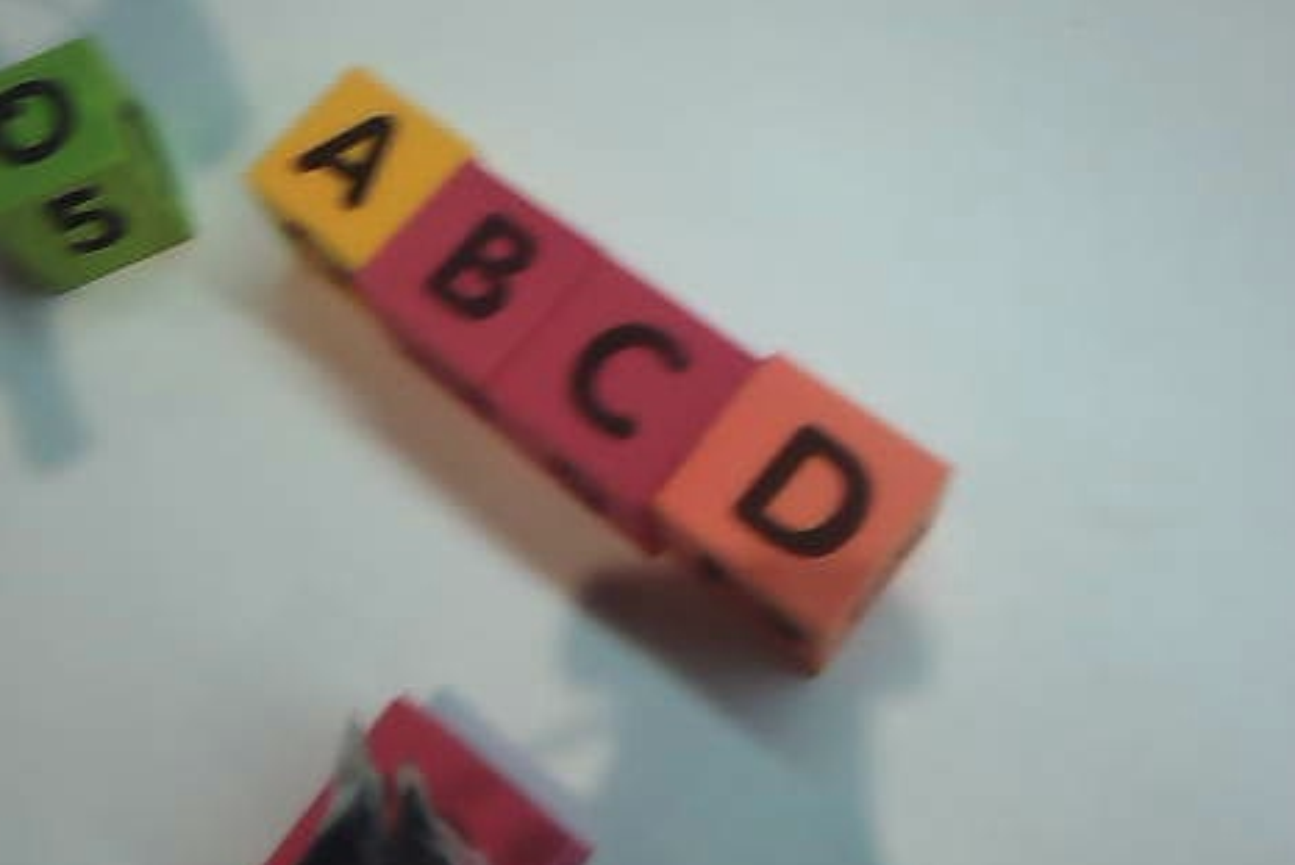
If the block @ (62,159) slid steadily leftward across the picture while the cube @ (359,162) stayed put, would their side-to-side gap shrink at first?
A. no
B. yes
A
Suppose a calibration error shifted a marker from the cube @ (359,162) to the block @ (62,159). In which direction is the shift, left or right?
A. left
B. right
A
